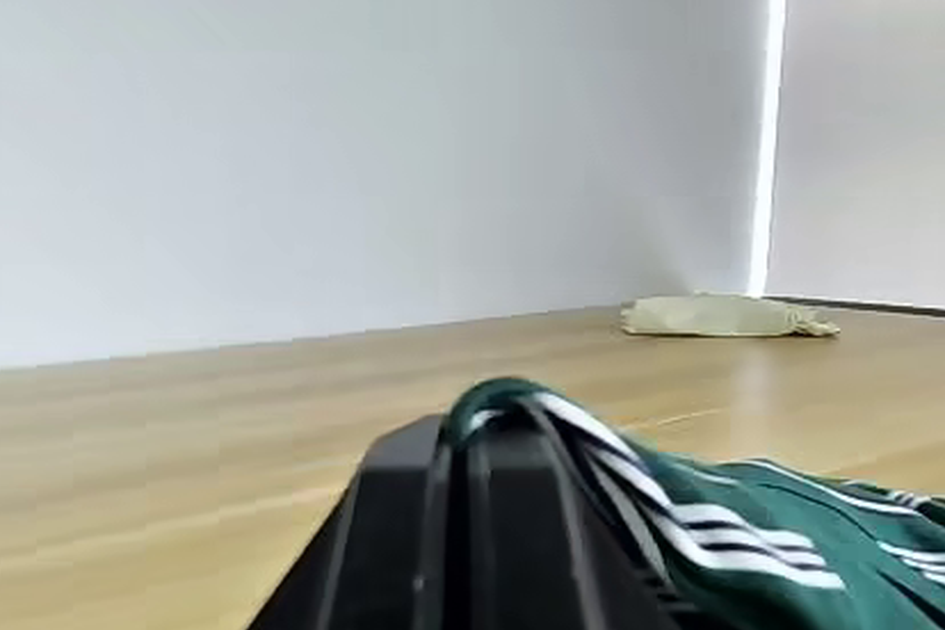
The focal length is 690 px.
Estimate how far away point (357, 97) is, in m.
0.732
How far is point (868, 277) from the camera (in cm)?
94.2
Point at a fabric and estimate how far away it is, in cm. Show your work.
Pixel: (644, 318)
Edges: (622, 315), (818, 315)
Apparent size = 818 - 622 = 196 px
Real size ≈ 22.1 cm
Depth = focal length * real size / apparent size = 690 * 22.1 / 196 = 77.8 cm
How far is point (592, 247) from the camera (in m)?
0.911
